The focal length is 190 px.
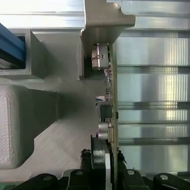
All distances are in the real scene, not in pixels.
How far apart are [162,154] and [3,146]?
0.622 ft

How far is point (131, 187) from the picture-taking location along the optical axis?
0.090m

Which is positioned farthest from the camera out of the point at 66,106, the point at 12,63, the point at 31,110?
the point at 66,106

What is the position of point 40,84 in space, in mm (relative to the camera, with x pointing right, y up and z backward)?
(-57, 11, -199)

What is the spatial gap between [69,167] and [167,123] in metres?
0.118

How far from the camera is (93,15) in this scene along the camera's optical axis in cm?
9.7

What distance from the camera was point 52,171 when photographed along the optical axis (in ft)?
0.658

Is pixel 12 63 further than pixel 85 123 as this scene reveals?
No

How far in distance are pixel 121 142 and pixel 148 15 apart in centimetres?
14.2

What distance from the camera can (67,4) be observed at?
0.207 metres

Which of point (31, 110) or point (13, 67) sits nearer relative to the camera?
point (31, 110)

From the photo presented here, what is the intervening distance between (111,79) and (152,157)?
0.421 ft

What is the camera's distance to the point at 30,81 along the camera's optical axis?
0.649 ft

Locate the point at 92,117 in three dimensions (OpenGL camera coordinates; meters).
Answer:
(-0.003, -0.024, -0.203)

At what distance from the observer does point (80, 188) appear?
0.291ft

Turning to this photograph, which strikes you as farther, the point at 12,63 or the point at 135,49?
the point at 135,49

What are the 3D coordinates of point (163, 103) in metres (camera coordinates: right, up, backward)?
(0.075, -0.009, -0.210)

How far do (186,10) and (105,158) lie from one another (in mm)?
186

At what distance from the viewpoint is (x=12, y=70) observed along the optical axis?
160 millimetres

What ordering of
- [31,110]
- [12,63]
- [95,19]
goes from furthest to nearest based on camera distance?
1. [12,63]
2. [95,19]
3. [31,110]

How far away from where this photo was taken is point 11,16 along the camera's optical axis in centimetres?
20.5

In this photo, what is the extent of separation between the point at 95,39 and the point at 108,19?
20mm

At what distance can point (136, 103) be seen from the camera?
209 mm
